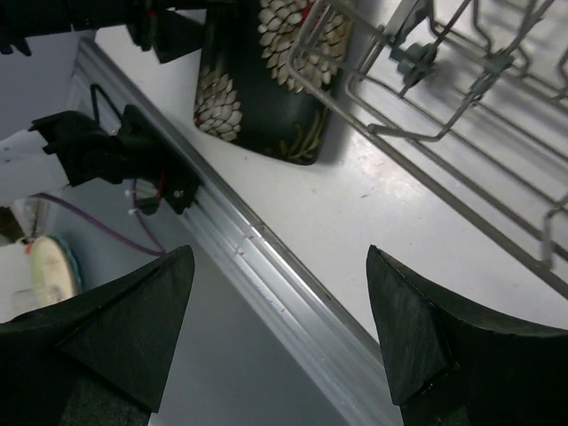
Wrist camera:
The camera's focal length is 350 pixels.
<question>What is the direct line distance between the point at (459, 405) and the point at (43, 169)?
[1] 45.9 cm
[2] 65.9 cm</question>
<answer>1</answer>
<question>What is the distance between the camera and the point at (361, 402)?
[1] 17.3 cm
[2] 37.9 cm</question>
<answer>2</answer>
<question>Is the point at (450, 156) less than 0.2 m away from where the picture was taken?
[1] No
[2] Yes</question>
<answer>1</answer>
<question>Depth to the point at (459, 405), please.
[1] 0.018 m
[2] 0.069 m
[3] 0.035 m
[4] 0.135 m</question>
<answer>2</answer>
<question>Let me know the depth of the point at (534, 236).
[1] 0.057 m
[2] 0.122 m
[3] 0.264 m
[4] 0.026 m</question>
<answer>3</answer>
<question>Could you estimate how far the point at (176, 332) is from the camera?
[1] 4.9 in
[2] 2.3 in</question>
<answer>1</answer>
